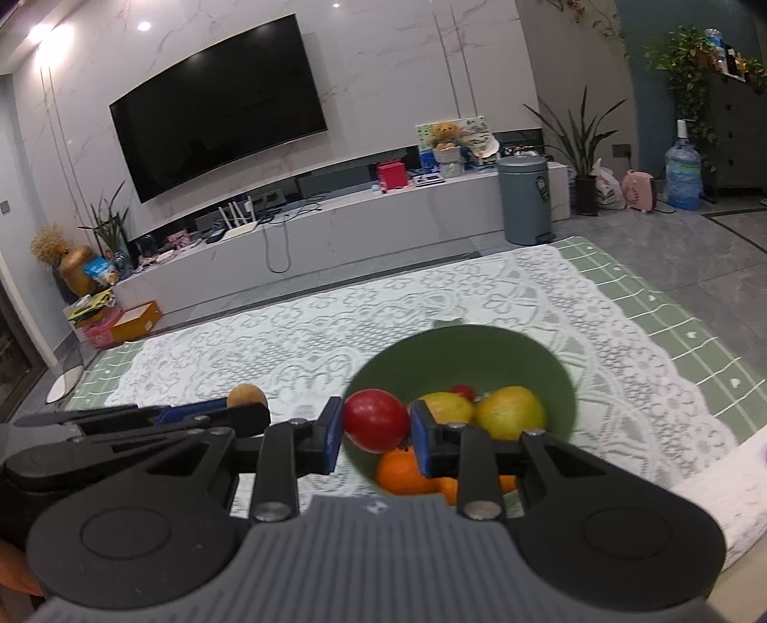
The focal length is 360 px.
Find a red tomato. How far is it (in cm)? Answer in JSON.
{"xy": [375, 421], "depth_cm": 13.5}
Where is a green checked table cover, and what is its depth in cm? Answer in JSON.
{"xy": [680, 316], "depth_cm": 37.6}
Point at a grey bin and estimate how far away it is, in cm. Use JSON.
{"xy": [523, 199], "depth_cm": 148.5}
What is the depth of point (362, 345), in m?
0.513
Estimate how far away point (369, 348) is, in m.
0.502
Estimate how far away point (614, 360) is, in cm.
35.7
